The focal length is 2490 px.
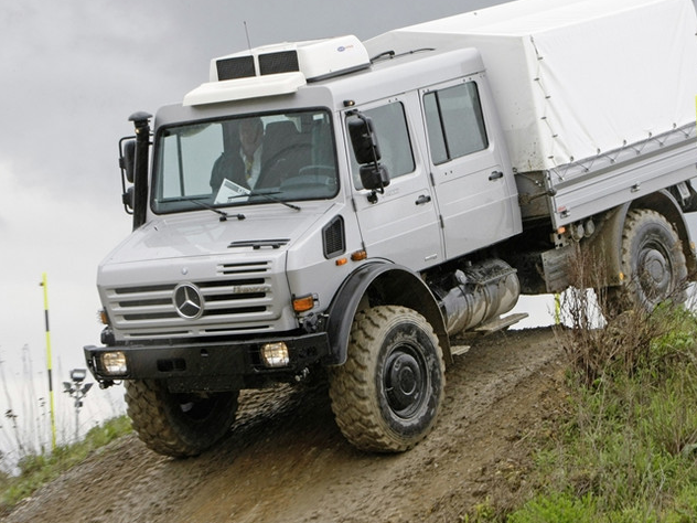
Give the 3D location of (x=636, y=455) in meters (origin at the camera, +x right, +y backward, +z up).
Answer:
(2.04, -17.62, -1.37)

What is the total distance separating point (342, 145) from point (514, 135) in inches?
163

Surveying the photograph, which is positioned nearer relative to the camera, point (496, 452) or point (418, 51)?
point (496, 452)

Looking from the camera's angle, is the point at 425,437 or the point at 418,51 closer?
the point at 425,437

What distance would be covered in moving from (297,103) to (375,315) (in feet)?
6.18

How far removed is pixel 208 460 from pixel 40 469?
378cm

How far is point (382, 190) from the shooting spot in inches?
757

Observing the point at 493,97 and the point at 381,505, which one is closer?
the point at 381,505

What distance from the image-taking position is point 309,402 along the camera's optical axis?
2249cm

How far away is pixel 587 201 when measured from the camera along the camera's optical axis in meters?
24.2

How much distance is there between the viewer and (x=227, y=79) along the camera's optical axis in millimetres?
20752

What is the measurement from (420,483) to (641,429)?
1.70 m

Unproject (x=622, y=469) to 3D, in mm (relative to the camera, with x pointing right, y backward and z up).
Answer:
(1908, -17306, -1447)

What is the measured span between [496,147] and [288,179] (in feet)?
11.8

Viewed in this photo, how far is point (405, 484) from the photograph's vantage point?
18.5 meters

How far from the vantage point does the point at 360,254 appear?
19.1 metres

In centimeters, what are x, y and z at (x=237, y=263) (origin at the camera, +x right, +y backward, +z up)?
(-79, -1769, -1)

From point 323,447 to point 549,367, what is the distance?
285 cm

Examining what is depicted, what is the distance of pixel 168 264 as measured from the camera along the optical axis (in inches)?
713

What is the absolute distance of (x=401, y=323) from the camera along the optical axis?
62.6 ft

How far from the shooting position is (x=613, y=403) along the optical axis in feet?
64.1
